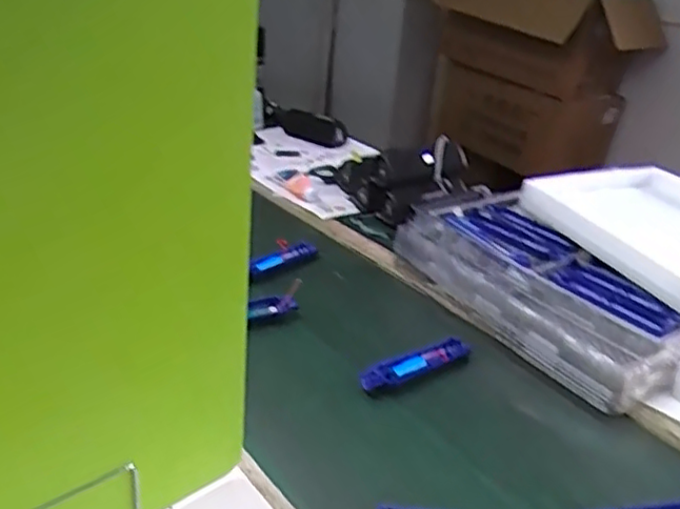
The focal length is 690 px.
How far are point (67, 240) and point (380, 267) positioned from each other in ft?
2.494

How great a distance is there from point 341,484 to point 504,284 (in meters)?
0.369

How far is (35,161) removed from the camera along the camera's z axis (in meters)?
0.290

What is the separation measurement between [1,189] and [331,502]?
0.575m

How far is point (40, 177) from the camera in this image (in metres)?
0.315

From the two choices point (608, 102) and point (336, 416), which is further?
point (608, 102)

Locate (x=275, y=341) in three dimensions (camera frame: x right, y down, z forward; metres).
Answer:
(-0.080, 0.107, 0.846)

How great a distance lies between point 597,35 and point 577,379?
1.882 metres

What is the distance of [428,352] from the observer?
862 millimetres

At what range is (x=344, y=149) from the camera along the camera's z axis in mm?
1568

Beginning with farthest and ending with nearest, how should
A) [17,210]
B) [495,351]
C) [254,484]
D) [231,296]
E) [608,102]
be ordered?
[608,102] → [495,351] → [254,484] → [231,296] → [17,210]

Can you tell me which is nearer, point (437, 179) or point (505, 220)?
point (505, 220)

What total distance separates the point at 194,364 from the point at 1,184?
322 millimetres

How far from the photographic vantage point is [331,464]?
0.778m

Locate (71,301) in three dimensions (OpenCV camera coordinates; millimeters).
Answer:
(-182, 32, 464)

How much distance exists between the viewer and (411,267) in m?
1.098

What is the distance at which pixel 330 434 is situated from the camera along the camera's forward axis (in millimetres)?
782

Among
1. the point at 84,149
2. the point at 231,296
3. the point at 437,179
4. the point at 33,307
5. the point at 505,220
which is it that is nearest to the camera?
the point at 84,149

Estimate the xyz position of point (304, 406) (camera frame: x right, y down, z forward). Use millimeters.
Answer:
(-40, 173, 782)

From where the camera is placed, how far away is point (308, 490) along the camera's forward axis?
0.776 meters

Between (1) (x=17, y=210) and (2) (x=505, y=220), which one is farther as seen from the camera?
(2) (x=505, y=220)

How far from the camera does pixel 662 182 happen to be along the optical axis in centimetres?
120.4

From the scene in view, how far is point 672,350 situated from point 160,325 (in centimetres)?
60.5
